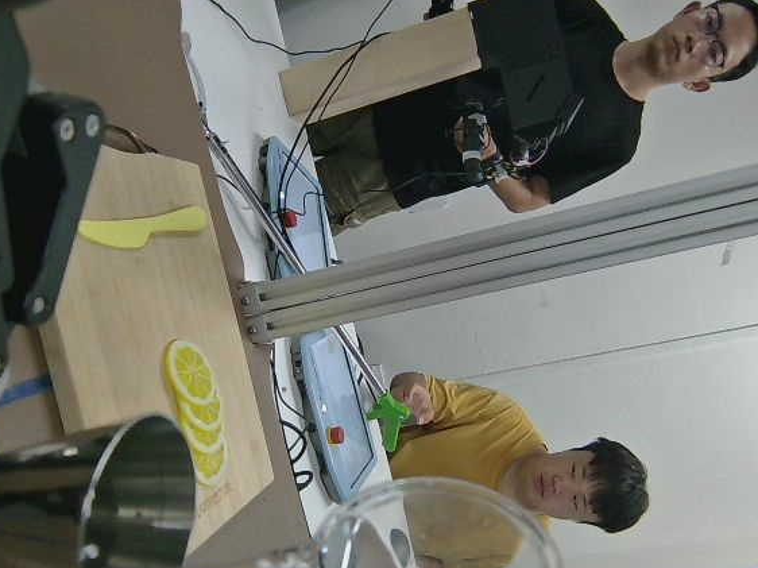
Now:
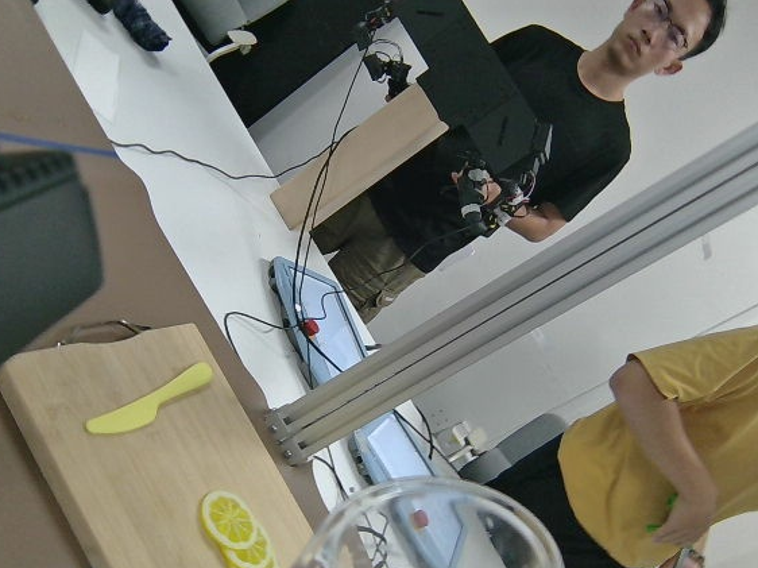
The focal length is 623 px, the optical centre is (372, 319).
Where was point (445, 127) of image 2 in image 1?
[478, 65]
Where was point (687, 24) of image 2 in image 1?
[729, 46]
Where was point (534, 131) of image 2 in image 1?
[565, 99]
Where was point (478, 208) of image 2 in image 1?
[479, 157]
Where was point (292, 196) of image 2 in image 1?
[302, 81]
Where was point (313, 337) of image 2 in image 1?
[289, 230]
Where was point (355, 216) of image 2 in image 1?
[351, 127]
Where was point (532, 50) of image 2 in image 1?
[577, 20]
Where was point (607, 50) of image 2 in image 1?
[647, 46]
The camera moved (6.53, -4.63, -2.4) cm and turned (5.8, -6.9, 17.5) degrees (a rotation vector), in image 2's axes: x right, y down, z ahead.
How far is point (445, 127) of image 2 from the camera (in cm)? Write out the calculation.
Same point in image 1: (478, 65)
Lens distortion: small
Without the rotation = (478, 65) rotated by (-5.8, 6.9, -17.5) degrees = (479, 100)
Shift in x = 479 − 445 = 34 px
Pixels from centre = 479 − 372 = 107 px
Depth = (focal length × move right − pixels from centre × move ahead) / shift = (623 × 6.53 − 107 × (-2.4)) / 34 = (4068.19 − (-256.8)) / 34 = 4324.99 / 34 = 127.2 cm
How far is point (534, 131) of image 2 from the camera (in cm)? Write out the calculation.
Same point in image 1: (565, 99)
Lens distortion: small
Without the rotation = (565, 99) rotated by (-5.8, 6.9, -17.5) degrees = (574, 101)
Shift in x = 574 − 534 = 40 px
Pixels from centre = 574 − 372 = 202 px
Depth = (focal length × move right − pixels from centre × move ahead) / shift = (623 × 6.53 − 202 × (-2.4)) / 40 = (4068.19 − (-484.8)) / 40 = 4552.99 / 40 = 113.8 cm
